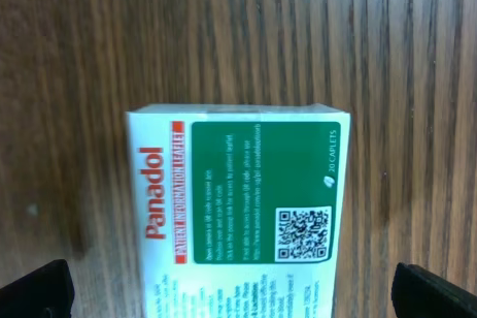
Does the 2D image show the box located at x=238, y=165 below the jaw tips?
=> No
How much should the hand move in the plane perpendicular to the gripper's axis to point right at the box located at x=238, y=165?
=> Left by 0.0 centimeters, up by 3.7 centimeters
